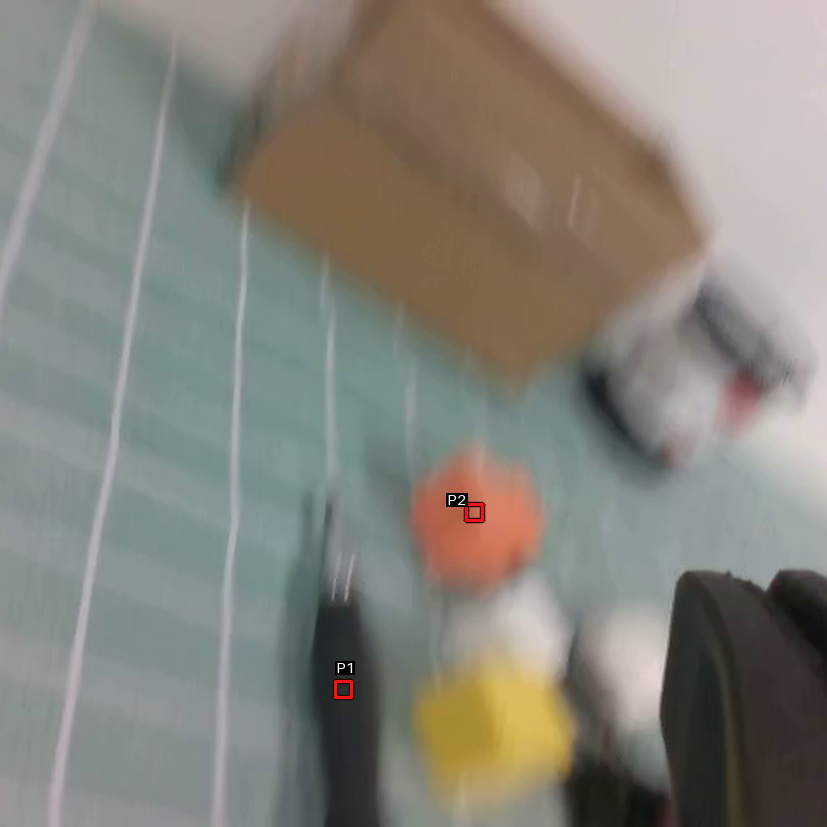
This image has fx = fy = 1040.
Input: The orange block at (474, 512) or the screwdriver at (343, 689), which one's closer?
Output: the screwdriver
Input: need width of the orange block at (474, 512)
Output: ~6 cm
